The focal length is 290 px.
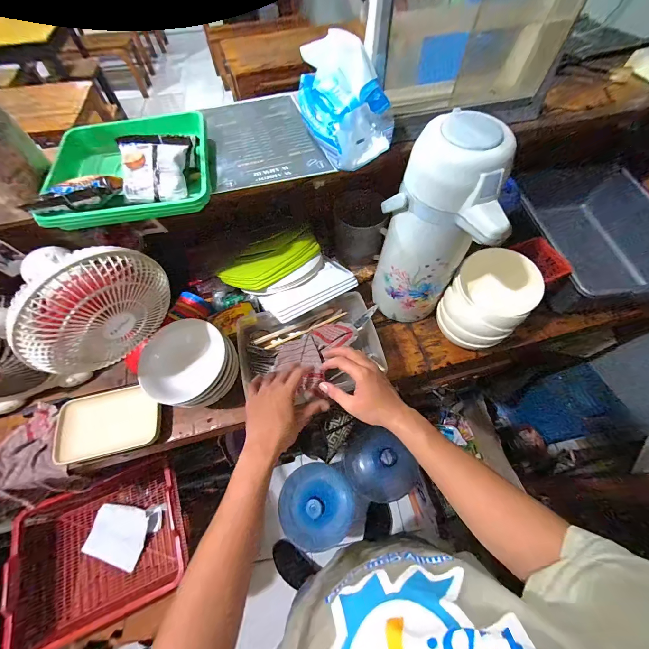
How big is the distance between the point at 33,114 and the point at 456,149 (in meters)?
2.363

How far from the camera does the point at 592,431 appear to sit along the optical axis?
120.9 centimetres

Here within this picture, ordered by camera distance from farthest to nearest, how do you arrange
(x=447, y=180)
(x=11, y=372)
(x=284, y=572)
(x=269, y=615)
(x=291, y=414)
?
1. (x=284, y=572)
2. (x=269, y=615)
3. (x=11, y=372)
4. (x=291, y=414)
5. (x=447, y=180)

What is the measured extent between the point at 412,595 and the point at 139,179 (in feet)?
2.145

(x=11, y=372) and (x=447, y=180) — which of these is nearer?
(x=447, y=180)

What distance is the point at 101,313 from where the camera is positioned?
1.371ft

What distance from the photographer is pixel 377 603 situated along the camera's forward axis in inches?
13.54

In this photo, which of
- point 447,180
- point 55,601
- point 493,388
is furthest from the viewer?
point 493,388

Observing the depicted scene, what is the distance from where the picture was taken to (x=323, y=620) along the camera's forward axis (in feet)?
1.182

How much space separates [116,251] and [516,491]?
2.015 feet

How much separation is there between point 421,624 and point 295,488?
85.0cm

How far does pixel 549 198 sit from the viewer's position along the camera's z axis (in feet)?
2.853

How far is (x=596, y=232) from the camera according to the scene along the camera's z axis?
0.800 meters

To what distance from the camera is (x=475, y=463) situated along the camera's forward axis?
0.385 m

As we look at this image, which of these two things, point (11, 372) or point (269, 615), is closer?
point (11, 372)

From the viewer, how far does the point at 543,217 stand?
2.982ft

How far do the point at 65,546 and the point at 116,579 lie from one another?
16.5cm

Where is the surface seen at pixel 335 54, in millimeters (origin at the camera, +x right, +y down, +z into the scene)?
(17, -417, 451)

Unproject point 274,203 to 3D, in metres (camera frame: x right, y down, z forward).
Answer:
(-0.116, -0.281, 0.675)

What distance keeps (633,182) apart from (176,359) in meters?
1.107

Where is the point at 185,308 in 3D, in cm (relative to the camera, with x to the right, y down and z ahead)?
(-30.4, -3.6, 63.6)

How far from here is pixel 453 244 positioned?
0.461 metres
